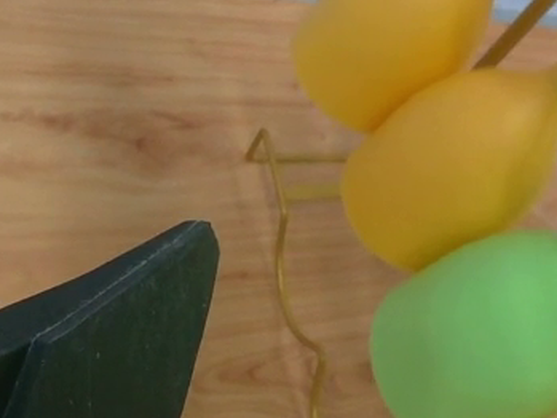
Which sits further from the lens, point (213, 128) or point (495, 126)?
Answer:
Point (213, 128).
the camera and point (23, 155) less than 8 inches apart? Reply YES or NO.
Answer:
NO.
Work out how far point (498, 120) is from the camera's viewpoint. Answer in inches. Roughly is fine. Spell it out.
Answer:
Eleven inches.
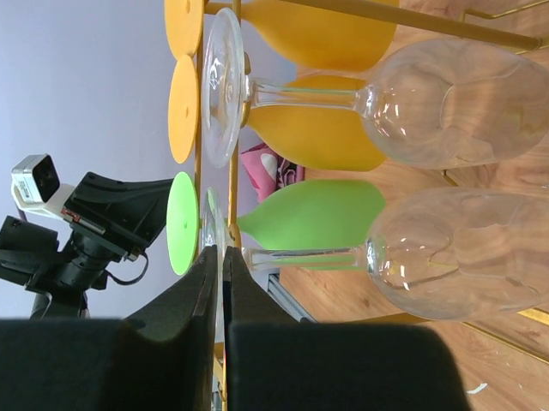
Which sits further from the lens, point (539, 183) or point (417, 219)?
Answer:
Point (539, 183).
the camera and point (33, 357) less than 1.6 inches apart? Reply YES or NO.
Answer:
YES.
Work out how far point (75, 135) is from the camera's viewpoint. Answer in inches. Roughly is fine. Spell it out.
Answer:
Thirty inches.
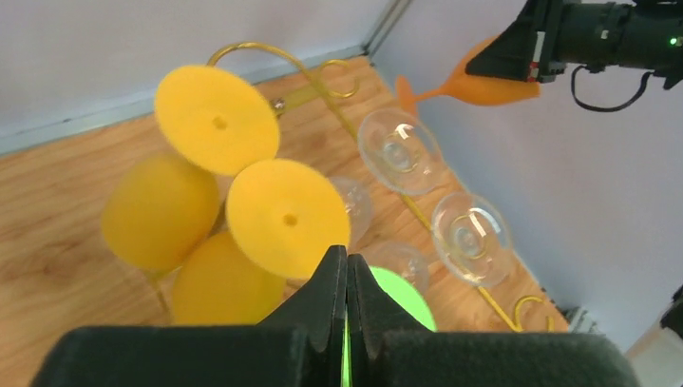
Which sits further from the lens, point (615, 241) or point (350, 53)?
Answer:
Point (350, 53).
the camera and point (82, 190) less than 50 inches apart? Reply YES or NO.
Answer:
YES.
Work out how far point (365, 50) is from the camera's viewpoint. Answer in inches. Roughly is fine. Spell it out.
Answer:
Thirty-seven inches.
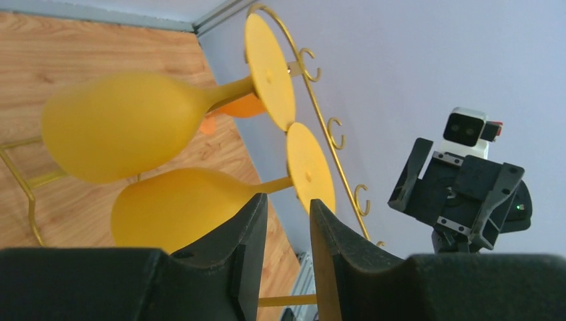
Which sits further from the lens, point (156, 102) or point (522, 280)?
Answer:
Point (156, 102).
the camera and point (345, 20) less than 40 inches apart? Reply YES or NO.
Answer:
YES.
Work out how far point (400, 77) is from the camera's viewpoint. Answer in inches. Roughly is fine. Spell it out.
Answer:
Twenty-six inches.
